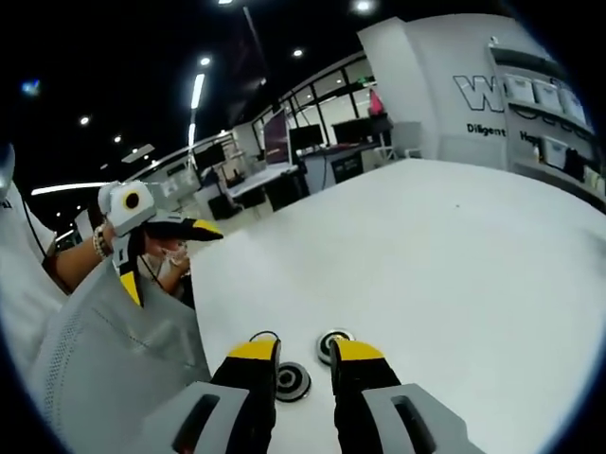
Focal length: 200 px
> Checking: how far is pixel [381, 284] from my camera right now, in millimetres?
It's roughly 263 mm from the lens.
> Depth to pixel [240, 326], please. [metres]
About 0.256 m.
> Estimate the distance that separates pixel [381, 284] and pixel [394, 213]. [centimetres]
Close to 23.7 cm.
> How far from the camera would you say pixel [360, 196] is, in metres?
Maybe 0.590 m.
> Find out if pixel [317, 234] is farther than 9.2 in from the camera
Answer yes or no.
Yes
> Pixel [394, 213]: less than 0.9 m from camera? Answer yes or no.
Yes
